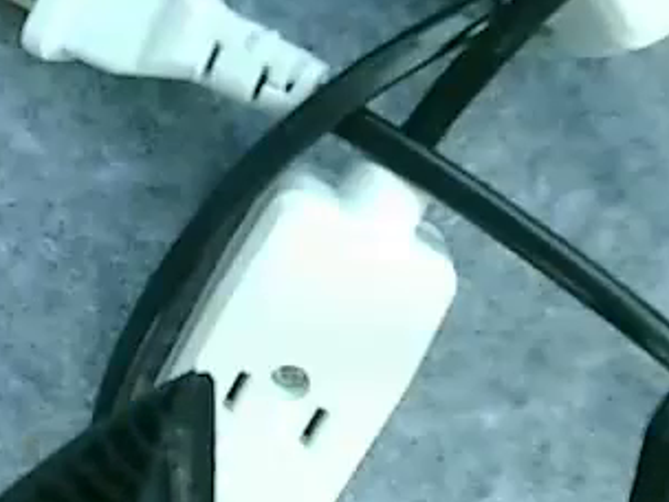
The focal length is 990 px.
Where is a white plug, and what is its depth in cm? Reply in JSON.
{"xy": [320, 313], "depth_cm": 13.6}
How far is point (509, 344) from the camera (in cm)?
16.0
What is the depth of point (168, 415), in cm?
11.4
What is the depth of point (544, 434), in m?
0.165
